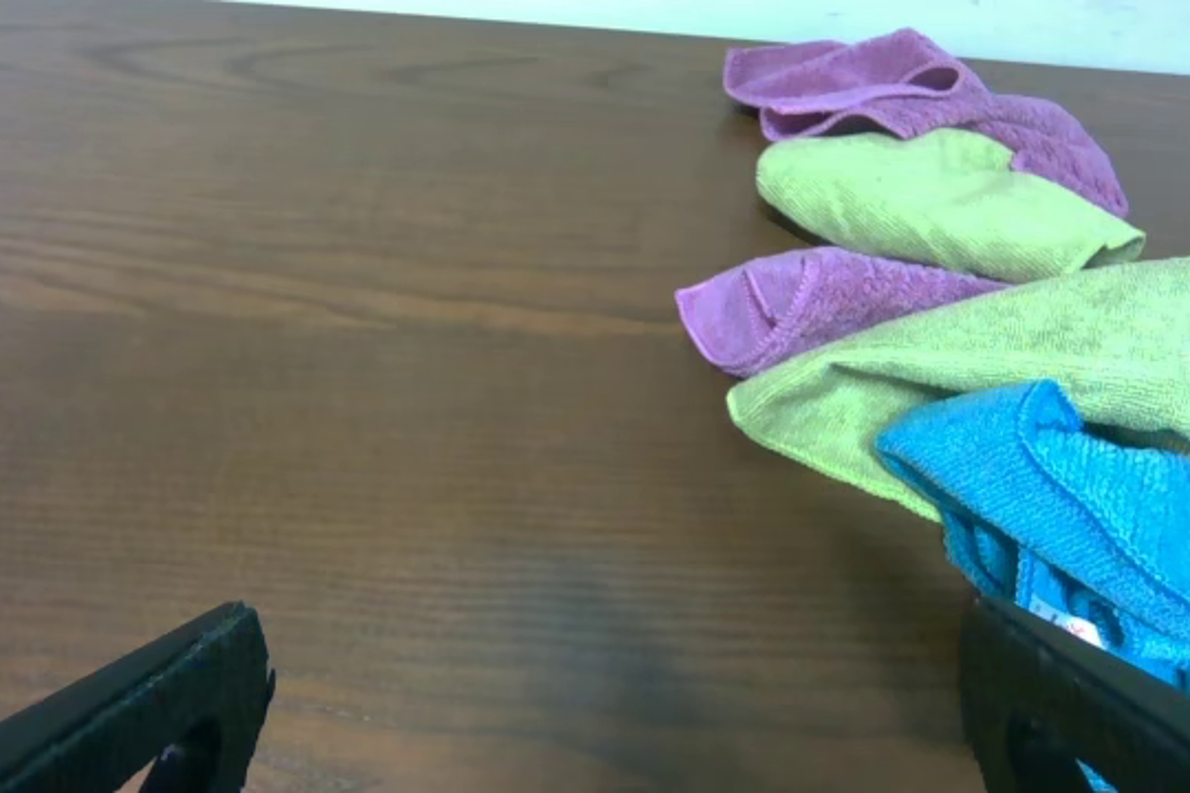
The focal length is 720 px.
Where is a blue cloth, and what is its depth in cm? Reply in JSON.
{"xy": [1100, 531], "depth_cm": 19.5}
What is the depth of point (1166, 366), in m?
0.215
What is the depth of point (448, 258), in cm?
35.0
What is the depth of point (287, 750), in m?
0.199
